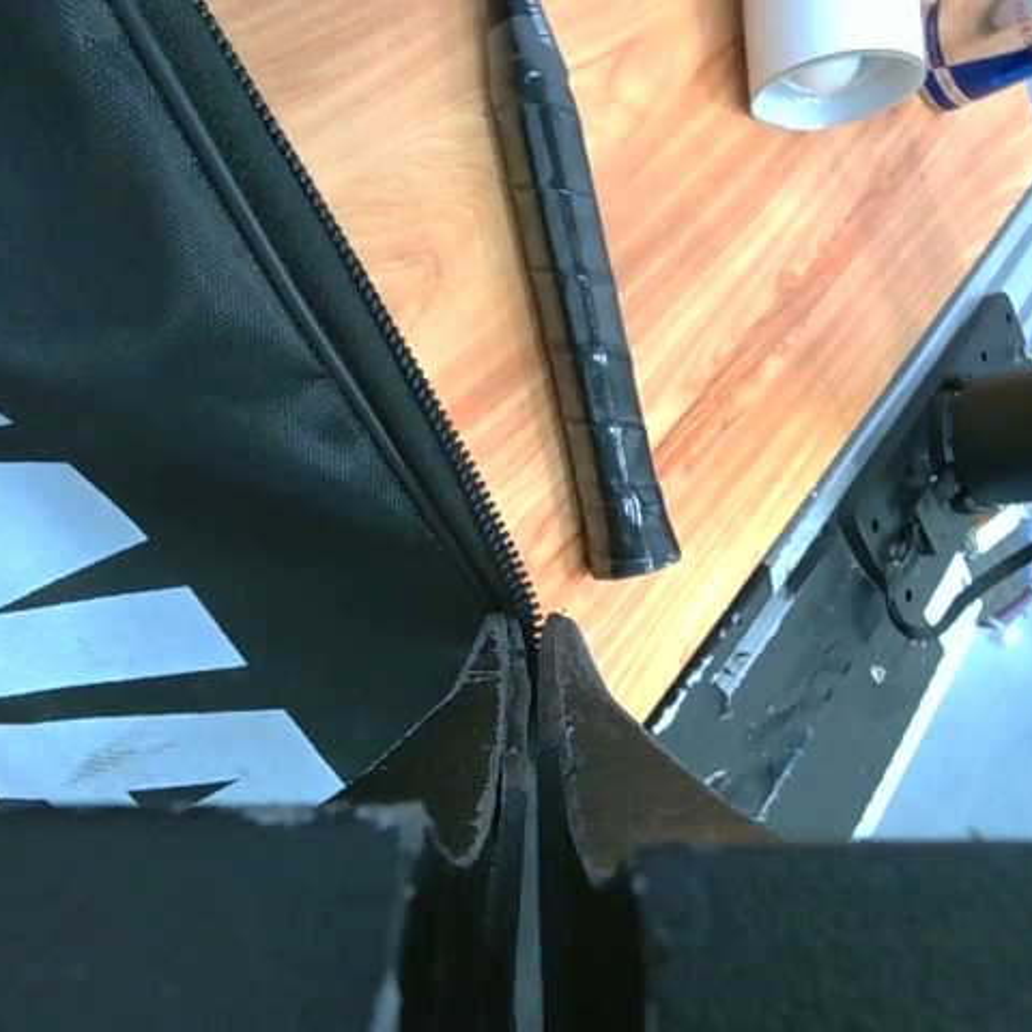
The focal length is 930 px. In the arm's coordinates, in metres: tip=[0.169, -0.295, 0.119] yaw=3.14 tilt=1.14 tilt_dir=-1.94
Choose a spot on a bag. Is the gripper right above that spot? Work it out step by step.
Bag: pixel (65, 547)
Spot straight below the gripper: (369, 633)
Error right in the picture ≈ -0.053 m
Error up in the picture ≈ 0.016 m
Picture right, in the arm's axes = (cos(yaw), sin(yaw)) = (cos(3.14), sin(3.14)) = (-1.000, 0.002)
Picture up, in the arm's axes = (-sin(yaw), cos(yaw)) = (-0.002, -1.000)
Move = error right · picture right + error up · picture up = -0.053 · (-1.000, 0.002) + 0.016 · (-0.002, -1.000) = (0.053, -0.016) m
New position = tip + move = (0.169, -0.295) + (0.053, -0.016) = (0.222, -0.311) m
Length of the move = √(0.053² + (-0.016)²) = 0.055 m
Lined up (within 0.02 m)? 0.055 ≥ 0.02, so no
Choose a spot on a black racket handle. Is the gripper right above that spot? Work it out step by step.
Black racket handle: pixel (628, 532)
Spot straight below the gripper: (369, 633)
Error right in the picture ≈ 0.109 m
Error up in the picture ≈ 0.033 m
Picture right, in the arm's axes = (cos(yaw), sin(yaw)) = (cos(3.14), sin(3.14)) = (-1.000, 0.002)
Picture up, in the arm's axes = (-sin(yaw), cos(yaw)) = (-0.002, -1.000)
Move = error right · picture right + error up · picture up = 0.109 · (-1.000, 0.002) + 0.033 · (-0.002, -1.000) = (-0.109, -0.033) m
New position = tip + move = (0.169, -0.295) + (-0.109, -0.033) = (0.060, -0.328) m
Length of the move = √((-0.109)² + (-0.033)²) = 0.114 m
Lined up (within 0.02 m)? 0.114 ≥ 0.02, so no
